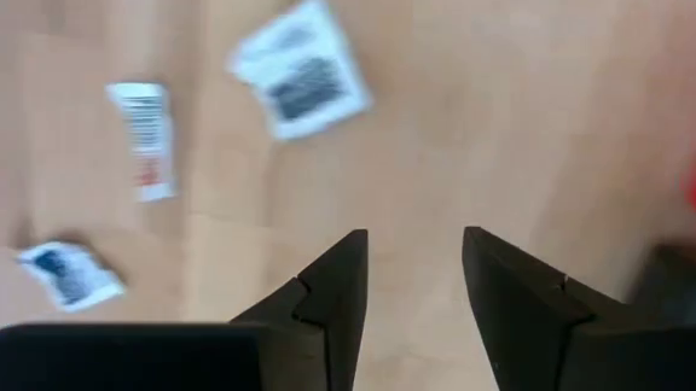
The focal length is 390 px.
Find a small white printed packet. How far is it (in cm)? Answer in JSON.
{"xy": [293, 60], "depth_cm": 18.3}
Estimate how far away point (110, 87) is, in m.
0.196
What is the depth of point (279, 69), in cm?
18.4
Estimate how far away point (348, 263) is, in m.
0.080
